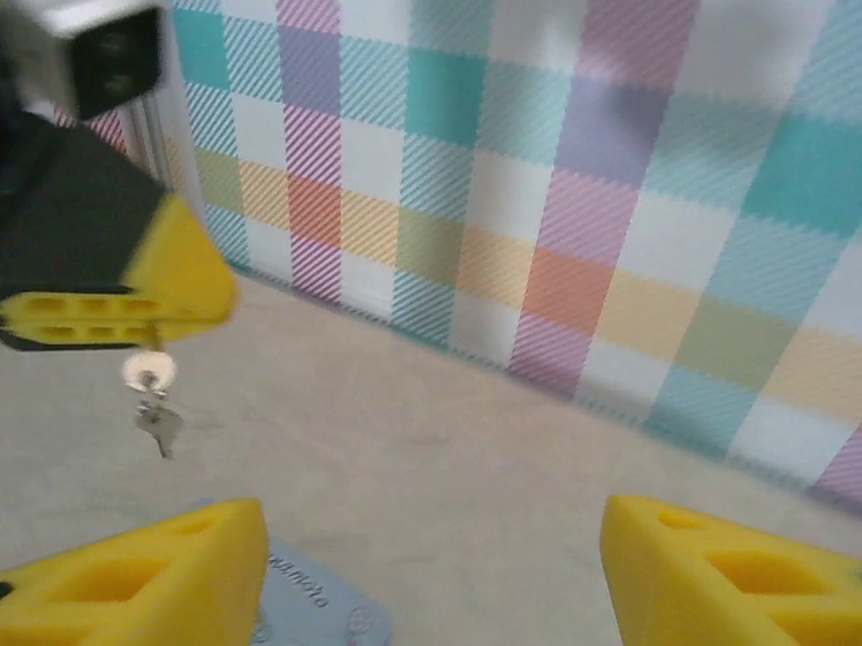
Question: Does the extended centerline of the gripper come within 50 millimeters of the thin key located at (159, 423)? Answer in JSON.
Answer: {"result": false}

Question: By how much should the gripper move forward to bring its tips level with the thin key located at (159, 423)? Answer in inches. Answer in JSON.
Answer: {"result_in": 2.8}

